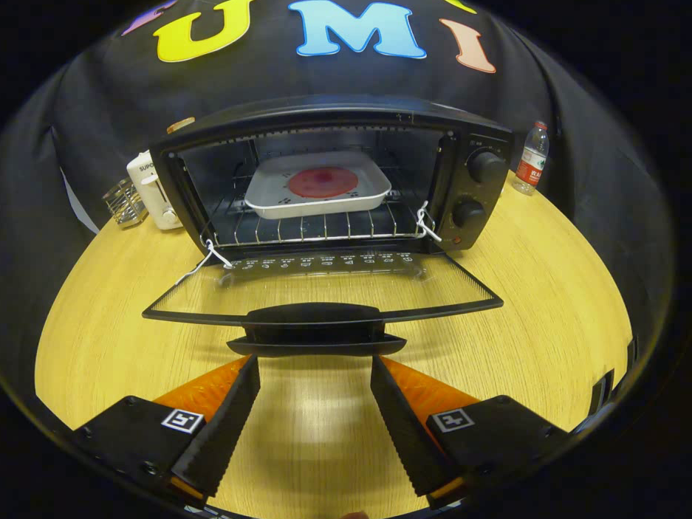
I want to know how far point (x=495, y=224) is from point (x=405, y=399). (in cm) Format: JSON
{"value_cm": 36.9}
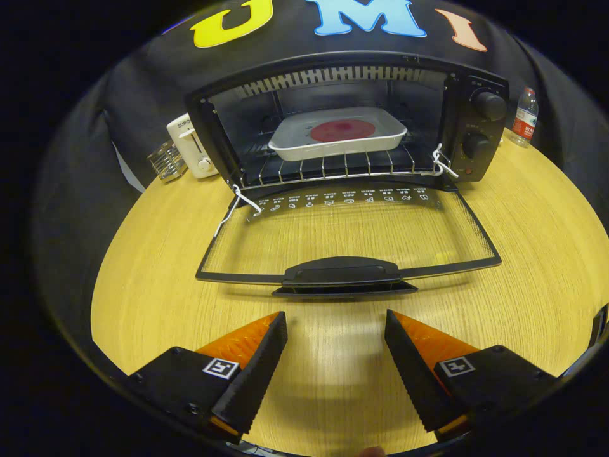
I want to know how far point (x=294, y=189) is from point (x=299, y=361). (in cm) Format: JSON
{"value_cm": 20.1}
